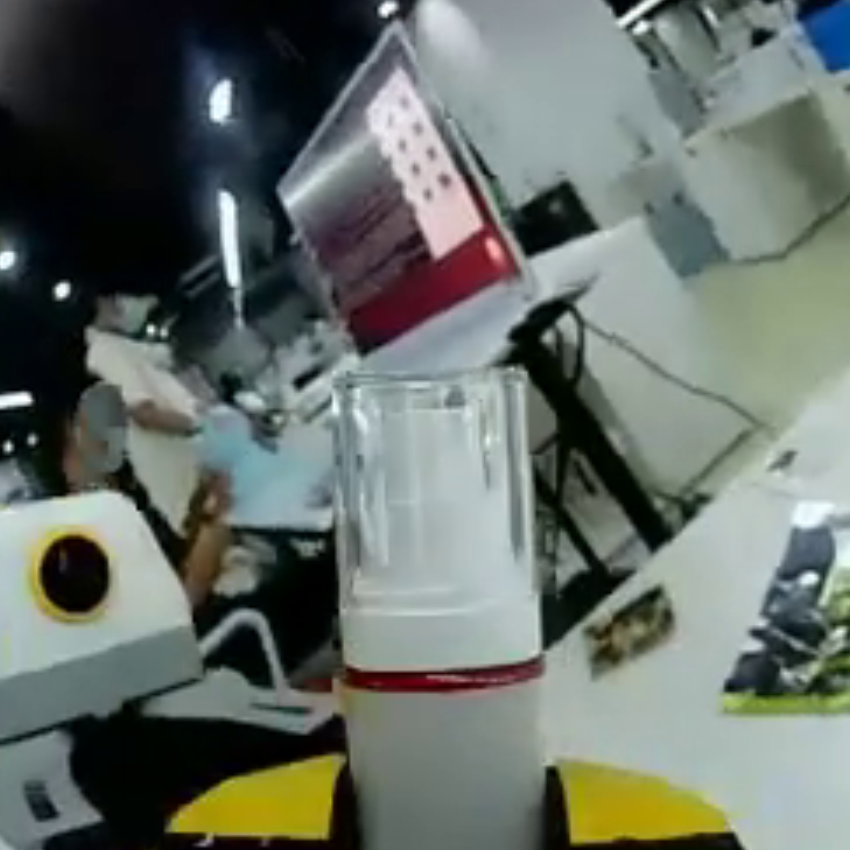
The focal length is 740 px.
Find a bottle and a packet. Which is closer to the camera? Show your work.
Bottle: at (438, 739), depth ≈ 9.3 cm
Packet: at (848, 606), depth ≈ 33.2 cm
Depths: 9.3 < 33.2
Answer: bottle
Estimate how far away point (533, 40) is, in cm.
418.5
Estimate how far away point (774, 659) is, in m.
0.339
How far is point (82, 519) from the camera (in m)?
0.189
